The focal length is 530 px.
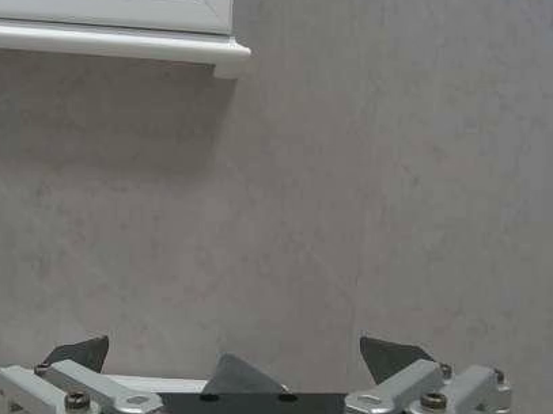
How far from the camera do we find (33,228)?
598 millimetres

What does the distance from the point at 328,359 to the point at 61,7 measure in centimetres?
50.0

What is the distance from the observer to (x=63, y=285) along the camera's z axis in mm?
611

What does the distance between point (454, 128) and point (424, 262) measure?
0.543 feet

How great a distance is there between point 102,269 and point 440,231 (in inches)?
16.30

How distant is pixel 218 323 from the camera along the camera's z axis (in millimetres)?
645

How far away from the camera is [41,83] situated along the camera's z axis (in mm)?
585

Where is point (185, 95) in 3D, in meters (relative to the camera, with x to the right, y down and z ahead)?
(-0.106, -0.129, 0.612)

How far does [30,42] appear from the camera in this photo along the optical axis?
18.88 inches

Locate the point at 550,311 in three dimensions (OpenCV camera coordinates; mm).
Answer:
(342, 133, 707)

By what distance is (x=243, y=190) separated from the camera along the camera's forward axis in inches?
24.95

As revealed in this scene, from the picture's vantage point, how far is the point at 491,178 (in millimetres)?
677

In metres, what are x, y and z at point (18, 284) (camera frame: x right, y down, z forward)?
(-0.310, 0.093, 0.602)

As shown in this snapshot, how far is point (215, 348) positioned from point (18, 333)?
24.2cm

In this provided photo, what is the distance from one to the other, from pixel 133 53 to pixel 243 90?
0.158m

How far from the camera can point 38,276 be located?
0.605 m

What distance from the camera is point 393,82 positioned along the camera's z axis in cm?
64.8

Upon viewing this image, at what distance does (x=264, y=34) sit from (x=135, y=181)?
8.91 inches
